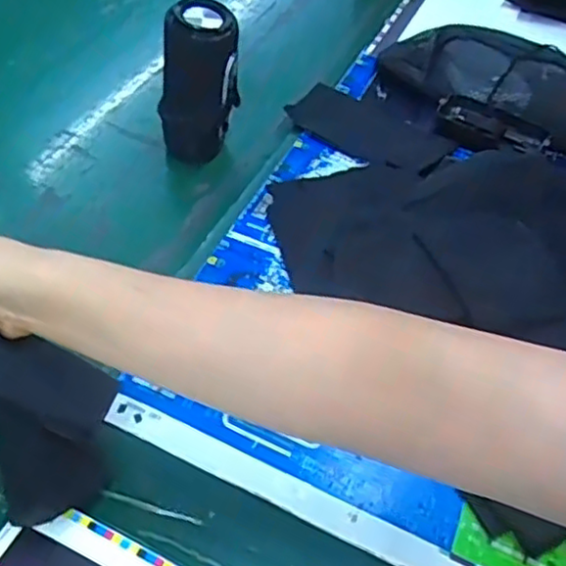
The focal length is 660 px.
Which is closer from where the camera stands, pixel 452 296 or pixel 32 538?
pixel 32 538

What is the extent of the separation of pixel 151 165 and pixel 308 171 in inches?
6.02

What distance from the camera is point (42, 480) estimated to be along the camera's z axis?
15.80 inches

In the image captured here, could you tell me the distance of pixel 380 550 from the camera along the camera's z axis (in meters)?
0.405

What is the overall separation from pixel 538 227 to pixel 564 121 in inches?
7.39

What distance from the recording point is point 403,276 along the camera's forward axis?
481mm

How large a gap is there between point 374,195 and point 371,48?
272 mm

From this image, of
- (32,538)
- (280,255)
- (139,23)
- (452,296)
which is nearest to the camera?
(32,538)

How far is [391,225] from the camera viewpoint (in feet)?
1.596

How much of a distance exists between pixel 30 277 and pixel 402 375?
0.629 feet

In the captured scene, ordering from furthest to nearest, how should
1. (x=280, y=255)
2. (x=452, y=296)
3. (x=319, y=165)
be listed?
1. (x=319, y=165)
2. (x=280, y=255)
3. (x=452, y=296)

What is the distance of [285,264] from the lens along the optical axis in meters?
0.546

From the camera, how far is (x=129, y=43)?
0.757 meters

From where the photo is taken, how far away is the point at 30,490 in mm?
396

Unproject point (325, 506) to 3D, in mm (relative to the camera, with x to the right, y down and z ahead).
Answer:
(26, 138, 420)

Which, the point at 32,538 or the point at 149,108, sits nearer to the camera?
the point at 32,538

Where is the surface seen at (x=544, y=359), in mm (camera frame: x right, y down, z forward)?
(119, 34, 308)

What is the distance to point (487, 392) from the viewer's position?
30.0 cm

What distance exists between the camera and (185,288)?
344 millimetres

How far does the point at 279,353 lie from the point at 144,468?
0.154 m

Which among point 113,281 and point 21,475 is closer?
point 113,281

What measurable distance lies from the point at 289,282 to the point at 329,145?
0.184 metres

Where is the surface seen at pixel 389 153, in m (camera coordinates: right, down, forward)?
(0.103, -0.126, 0.640)
